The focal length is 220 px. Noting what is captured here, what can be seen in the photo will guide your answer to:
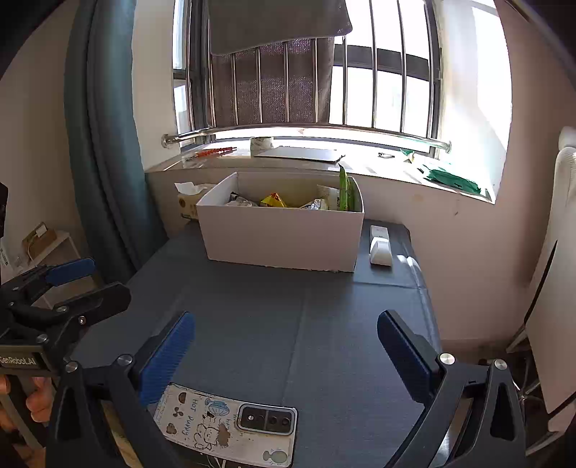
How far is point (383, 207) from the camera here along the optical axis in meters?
0.542

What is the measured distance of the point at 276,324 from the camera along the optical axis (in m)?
0.305

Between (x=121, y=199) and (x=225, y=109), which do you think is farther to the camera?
(x=225, y=109)

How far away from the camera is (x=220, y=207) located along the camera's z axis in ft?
1.167

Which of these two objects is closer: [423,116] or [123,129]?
[123,129]

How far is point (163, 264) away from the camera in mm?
420

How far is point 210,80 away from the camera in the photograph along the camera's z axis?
81.3 centimetres

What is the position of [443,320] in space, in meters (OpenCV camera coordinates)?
(0.655, 0.294, 0.700)

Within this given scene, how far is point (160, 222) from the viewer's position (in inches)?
30.06

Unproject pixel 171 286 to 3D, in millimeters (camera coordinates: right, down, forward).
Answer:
(-206, 69, 366)

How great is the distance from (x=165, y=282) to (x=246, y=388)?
0.257 metres

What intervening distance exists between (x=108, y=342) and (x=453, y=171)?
3.224ft

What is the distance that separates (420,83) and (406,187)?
647 millimetres

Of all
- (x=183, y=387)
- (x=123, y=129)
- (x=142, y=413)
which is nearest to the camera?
(x=142, y=413)

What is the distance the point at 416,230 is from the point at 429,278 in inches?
7.68

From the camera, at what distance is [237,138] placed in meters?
1.086

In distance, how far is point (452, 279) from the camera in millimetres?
593

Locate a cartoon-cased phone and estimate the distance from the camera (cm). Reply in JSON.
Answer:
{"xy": [227, 425], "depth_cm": 17.5}
